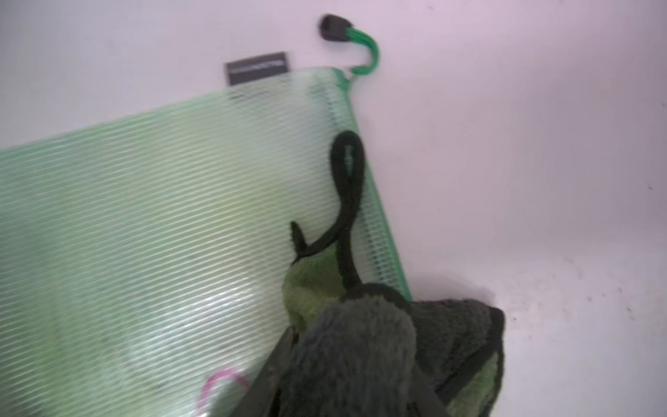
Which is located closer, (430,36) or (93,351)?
(93,351)

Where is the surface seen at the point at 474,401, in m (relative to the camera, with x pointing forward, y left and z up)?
(0.113, -0.069, -0.087)

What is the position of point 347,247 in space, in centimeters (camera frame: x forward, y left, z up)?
(12.0, -0.8, -1.9)

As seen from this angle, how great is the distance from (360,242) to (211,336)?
0.09 metres

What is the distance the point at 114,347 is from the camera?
0.12 metres

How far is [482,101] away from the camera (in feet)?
0.49

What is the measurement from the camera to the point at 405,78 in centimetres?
14.4

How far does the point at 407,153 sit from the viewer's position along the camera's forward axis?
13.9 centimetres

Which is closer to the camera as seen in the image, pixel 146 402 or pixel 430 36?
pixel 146 402

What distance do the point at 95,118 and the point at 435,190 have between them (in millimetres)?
192

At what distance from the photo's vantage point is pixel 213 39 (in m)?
0.14

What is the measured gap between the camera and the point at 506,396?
0.432 feet

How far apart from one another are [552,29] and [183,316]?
0.929 ft

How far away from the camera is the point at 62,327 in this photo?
0.11 m

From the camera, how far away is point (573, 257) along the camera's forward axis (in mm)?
143

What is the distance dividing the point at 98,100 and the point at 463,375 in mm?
224

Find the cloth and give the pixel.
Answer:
(364, 339)
